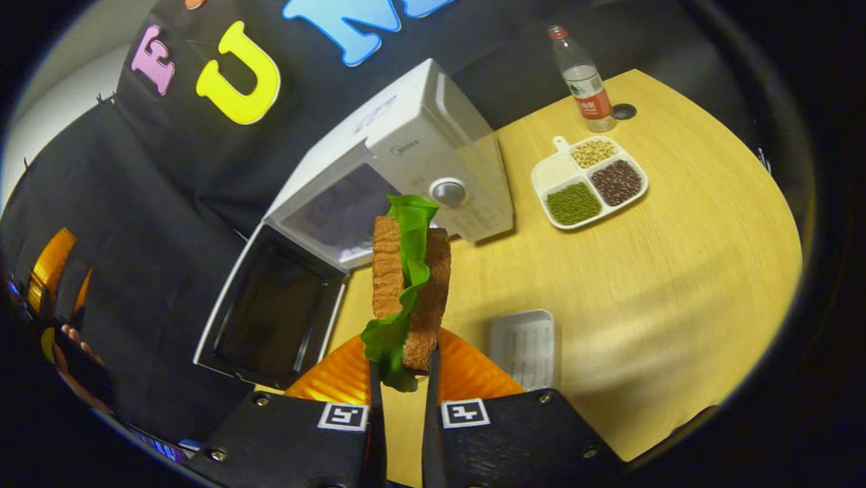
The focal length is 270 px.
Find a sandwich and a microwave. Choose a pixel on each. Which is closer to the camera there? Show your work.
Sandwich: at (411, 249), depth ≈ 12.0 cm
Microwave: at (411, 145), depth ≈ 29.0 cm
Depths: 12.0 < 29.0
Answer: sandwich
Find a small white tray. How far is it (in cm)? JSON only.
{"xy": [578, 175], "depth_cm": 34.5}
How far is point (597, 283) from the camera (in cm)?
24.7
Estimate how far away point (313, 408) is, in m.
0.060
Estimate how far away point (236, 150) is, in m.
0.736
